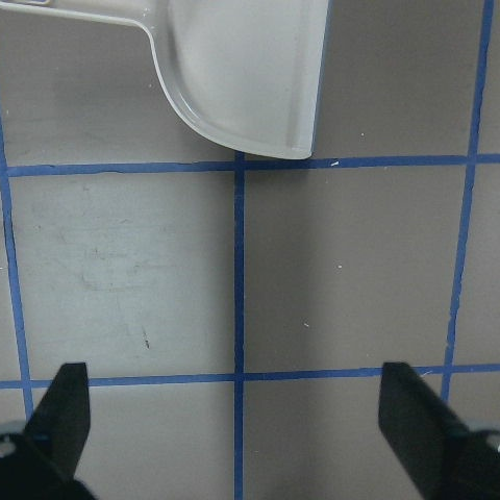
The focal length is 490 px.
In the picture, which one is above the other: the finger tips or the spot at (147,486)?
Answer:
the finger tips
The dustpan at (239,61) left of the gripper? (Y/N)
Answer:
N
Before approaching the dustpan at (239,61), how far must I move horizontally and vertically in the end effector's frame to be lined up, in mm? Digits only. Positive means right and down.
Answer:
[18, -150]
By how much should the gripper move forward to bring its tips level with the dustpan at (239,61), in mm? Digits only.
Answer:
347
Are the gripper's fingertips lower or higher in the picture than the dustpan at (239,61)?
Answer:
lower
